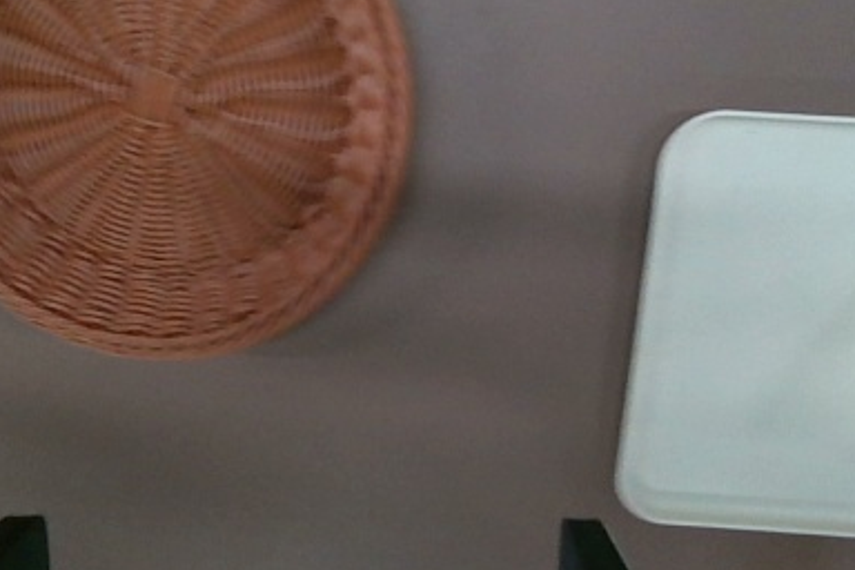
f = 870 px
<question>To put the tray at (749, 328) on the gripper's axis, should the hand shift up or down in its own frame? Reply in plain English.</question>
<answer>Go down.</answer>
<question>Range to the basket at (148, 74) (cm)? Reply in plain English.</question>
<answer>49.8 cm, roughly.</answer>
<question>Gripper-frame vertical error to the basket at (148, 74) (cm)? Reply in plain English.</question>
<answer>Moving 9.8 cm up aligns it.</answer>
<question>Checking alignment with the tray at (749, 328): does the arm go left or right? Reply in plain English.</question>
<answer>Confirmed: right.</answer>
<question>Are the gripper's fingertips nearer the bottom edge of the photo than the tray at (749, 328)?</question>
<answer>Yes.</answer>
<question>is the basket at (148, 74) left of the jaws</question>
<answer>Yes</answer>
